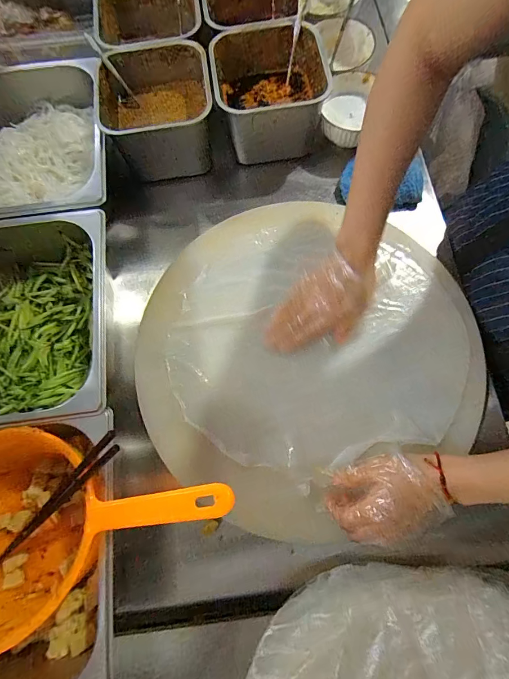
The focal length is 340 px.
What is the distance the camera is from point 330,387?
45.0 centimetres

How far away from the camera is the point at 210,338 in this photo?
1.565ft

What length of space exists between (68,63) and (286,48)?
1.083 feet

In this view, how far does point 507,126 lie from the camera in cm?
77.1

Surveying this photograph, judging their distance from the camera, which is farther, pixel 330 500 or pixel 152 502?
pixel 330 500

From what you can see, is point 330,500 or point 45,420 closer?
point 45,420

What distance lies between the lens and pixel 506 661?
0.950ft

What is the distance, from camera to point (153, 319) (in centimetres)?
49.6

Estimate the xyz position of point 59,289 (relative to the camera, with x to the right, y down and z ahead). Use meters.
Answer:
(-0.277, -0.072, 0.485)

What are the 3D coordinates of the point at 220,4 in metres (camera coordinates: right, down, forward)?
(-0.057, -0.568, 0.577)

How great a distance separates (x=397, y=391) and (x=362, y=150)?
293 millimetres

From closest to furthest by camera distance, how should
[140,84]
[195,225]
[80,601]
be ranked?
1. [80,601]
2. [140,84]
3. [195,225]

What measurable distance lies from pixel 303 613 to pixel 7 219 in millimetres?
583

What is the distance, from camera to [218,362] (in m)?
0.471

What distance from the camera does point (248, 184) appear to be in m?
0.570

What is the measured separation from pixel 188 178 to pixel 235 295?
22.7cm

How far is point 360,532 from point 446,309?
0.313 m

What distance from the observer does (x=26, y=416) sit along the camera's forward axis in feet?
1.192

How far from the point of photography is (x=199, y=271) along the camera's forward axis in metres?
0.508

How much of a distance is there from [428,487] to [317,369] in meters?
0.182

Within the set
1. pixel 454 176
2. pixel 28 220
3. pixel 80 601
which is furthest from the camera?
pixel 454 176

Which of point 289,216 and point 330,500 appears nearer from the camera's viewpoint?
point 330,500

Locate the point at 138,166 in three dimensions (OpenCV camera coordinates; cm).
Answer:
(-17.4, -26.0, 51.4)
